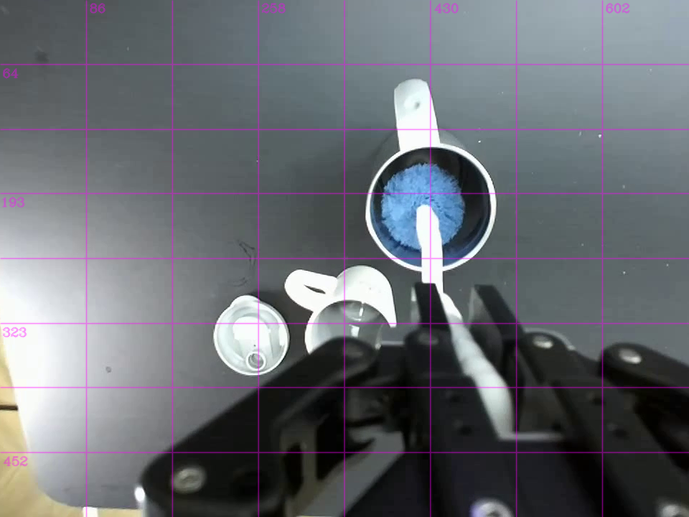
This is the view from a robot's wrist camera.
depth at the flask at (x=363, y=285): 51 centimetres.
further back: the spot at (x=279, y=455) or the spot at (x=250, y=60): The spot at (x=250, y=60).
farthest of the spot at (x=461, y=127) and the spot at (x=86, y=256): The spot at (x=86, y=256).
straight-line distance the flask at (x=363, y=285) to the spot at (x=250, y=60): 26 centimetres.
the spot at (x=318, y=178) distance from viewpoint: 57 centimetres.
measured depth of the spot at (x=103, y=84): 57 centimetres.
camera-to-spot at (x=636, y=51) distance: 50 centimetres.
